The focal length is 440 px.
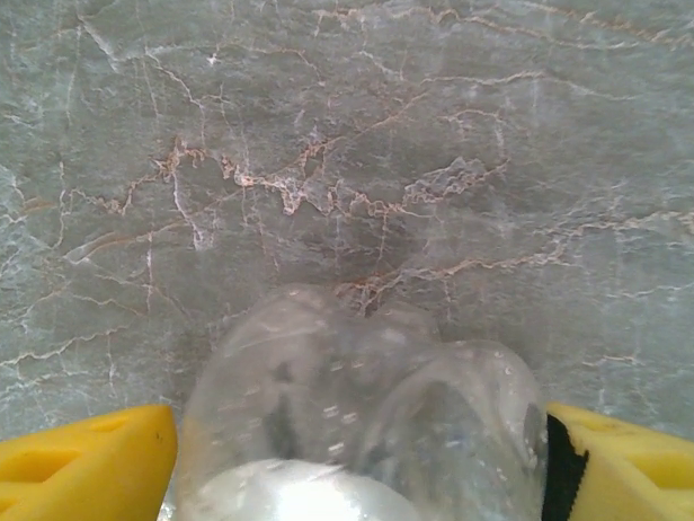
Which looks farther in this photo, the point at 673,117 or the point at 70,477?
the point at 673,117

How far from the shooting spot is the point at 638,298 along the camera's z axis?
0.112 meters

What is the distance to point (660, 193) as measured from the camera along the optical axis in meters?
0.112

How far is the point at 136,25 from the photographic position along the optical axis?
113mm

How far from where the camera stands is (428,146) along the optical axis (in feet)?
0.368

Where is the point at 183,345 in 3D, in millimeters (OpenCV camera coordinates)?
(-43, 22, 114)

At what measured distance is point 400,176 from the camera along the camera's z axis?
11.2 cm

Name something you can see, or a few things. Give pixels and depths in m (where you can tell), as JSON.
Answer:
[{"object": "counter", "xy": [321, 126], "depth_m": 0.113}, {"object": "clear bottle", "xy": [321, 374]}]

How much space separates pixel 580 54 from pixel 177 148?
105mm

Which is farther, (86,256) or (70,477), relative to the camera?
(86,256)

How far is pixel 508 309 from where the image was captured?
0.113 meters

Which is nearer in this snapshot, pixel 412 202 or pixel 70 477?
pixel 70 477

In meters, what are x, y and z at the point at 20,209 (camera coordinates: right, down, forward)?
(-0.086, -0.013, 0.114)

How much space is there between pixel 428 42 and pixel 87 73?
0.290ft

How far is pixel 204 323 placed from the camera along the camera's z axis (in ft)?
0.373

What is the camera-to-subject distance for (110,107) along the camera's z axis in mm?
113

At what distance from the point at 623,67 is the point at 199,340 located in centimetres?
12.7
